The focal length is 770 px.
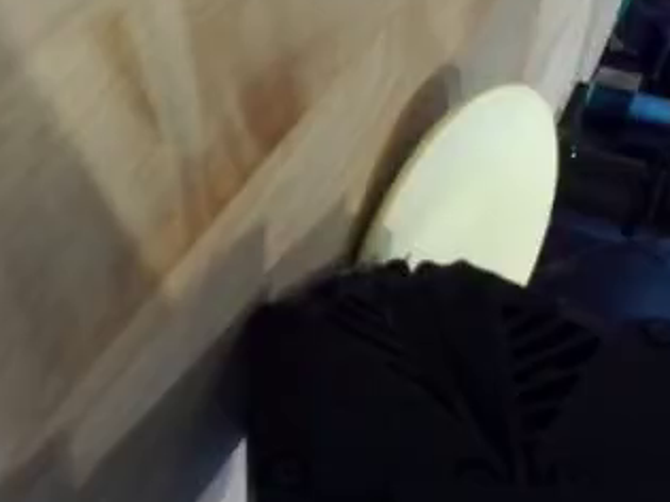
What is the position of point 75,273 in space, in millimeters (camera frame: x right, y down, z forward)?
(-33, 3, 95)

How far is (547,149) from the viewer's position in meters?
0.23

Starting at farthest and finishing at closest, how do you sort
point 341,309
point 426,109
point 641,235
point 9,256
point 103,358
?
point 641,235 → point 426,109 → point 341,309 → point 103,358 → point 9,256

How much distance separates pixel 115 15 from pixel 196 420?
0.284ft

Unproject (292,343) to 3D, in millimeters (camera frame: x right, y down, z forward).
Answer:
(-9, 18, 155)

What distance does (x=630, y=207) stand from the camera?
1.915 ft

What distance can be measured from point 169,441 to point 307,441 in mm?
26

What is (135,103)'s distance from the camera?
0.09 metres

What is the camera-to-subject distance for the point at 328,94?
0.15 meters

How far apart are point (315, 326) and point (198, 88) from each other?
0.219ft

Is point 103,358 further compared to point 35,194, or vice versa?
point 103,358

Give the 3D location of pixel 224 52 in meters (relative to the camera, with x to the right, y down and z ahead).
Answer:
(-0.016, -0.029, 0.111)

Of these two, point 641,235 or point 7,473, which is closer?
point 7,473

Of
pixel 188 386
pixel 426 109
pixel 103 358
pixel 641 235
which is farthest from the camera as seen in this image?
pixel 641 235

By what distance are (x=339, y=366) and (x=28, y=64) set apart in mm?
90

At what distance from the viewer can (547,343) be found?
159 mm

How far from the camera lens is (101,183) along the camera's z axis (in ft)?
0.31

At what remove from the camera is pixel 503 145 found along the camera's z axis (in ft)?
0.71

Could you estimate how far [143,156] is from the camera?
0.10 m

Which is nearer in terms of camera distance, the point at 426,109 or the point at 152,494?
the point at 152,494

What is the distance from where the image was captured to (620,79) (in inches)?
91.77

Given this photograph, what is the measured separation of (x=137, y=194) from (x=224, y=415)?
0.07 meters

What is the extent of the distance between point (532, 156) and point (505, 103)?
0.073 feet
